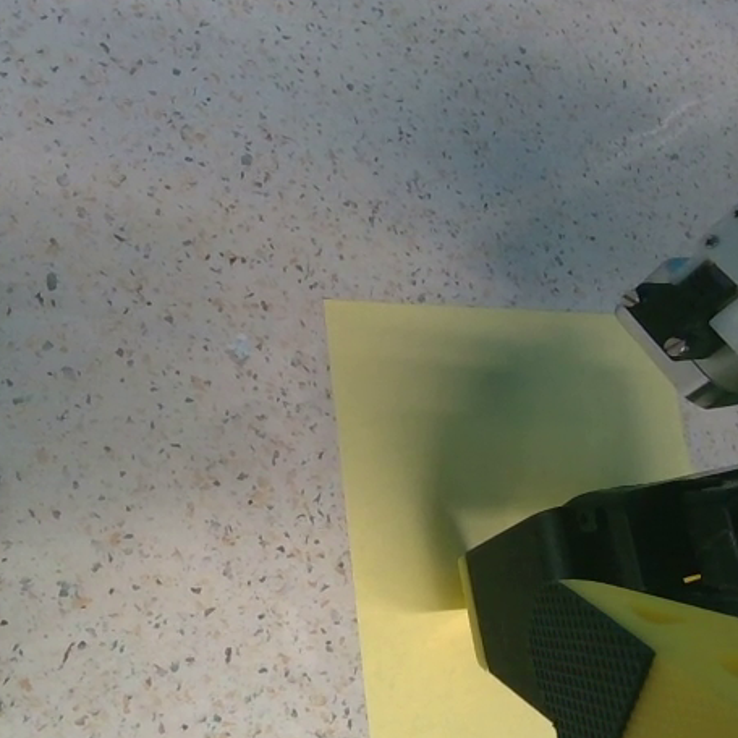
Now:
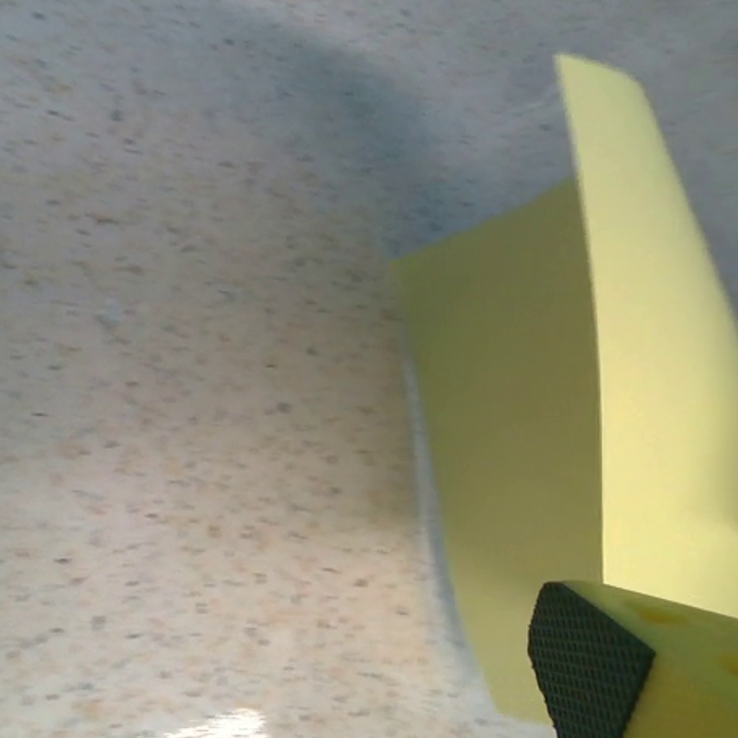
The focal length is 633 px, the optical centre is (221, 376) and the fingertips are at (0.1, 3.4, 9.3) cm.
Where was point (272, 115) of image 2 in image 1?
[392, 155]
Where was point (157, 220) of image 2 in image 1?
[284, 258]
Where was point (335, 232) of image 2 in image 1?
[456, 267]
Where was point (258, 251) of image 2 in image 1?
[380, 287]
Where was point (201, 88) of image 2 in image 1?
[323, 131]
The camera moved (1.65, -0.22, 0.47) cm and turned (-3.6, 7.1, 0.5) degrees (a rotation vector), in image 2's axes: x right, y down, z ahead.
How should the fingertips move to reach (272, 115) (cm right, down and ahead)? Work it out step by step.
Same point in image 1: (392, 155)
Lens distortion: small
Without the rotation = (392, 155) rotated by (3.6, -7.1, -0.5) degrees = (311, 114)
Shift in x = 311 − 272 = 39 px
Pixels from centre = 311 − 221 = 90 px
Depth = (focal length × move right − pixels from centre × move ahead) / shift = (633 × 1.65 − 90 × 0.47) / 39 = (1044.45 − 42.3) / 39 = 1002.15 / 39 = 25.7 cm
Right of the camera = (x − centre x) × depth / focal length = (272 − 221) × 25.7 / 633 = 2.1 cm
Down from the camera = (y − centre y) × depth / focal length = (115 − 376) × 25.7 / 633 = -10.6 cm
From the fingertips = (right, down, depth) − fingertips = (2.1, -10.6, 25.7) − (0.1, 3.4, 9.3) = (2.0, -14.0, 16.4) cm
Between the fingers? no
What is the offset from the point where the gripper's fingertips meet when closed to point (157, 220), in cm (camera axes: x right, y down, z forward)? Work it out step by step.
Same point in image 1: (284, 258)
Lens distortion: small
Without the rotation = (284, 258) rotated by (3.6, -7.1, -0.5) degrees = (204, 217)
Shift in x = 204 − 157 = 47 px
Pixels from centre = 204 − 221 = -17 px
Depth = (focal length × move right − pixels from centre × move ahead) / shift = (633 × 1.65 − (-17) × 0.47) / 47 = (1044.45 − (-7.99)) / 47 = 1052.44 / 47 = 22.4 cm
Right of the camera = (x − centre x) × depth / focal length = (157 − 221) × 22.4 / 633 = -2.3 cm
Down from the camera = (y − centre y) × depth / focal length = (220 − 376) × 22.4 / 633 = -5.5 cm
From the fingertips = (right, down, depth) − fingertips = (-2.3, -5.5, 22.4) − (0.1, 3.4, 9.3) = (-2.4, -8.9, 13.1) cm
Between the fingers? no
